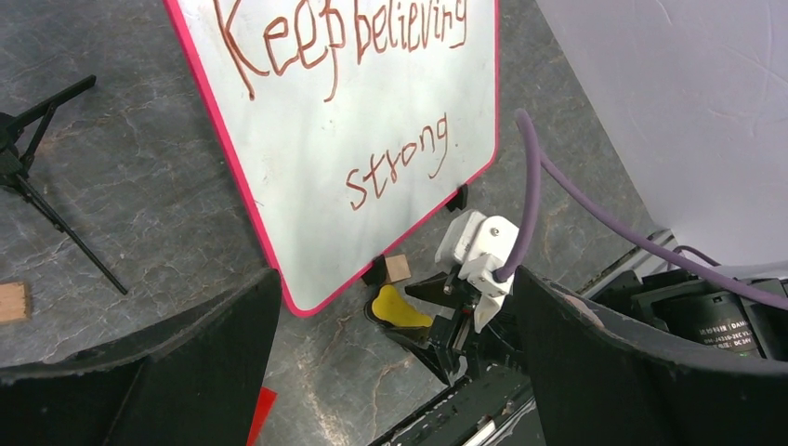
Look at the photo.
(1) Give the along-axis distance from the fingertip plane to the black stand located at 15,164. In millimeters, please.
Solution: 102 millimetres
(2) How far does the whiteboard located at 348,85 lie from the point of view of this shot, in millimeters?
Solution: 306 millimetres
(3) Ignoring left-right and up-down, how far ahead of the fingers along the approach axis is the small wooden block located at 15,296, in millimeters?
Solution: 50 millimetres
(4) How far does the whiteboard located at 348,85 sit to either side of the jaws, in millimeters?
Solution: 36 millimetres to the left
(5) Does the small wooden block located at 15,296 sit on the left-hand side of the gripper in this picture?
Solution: Yes
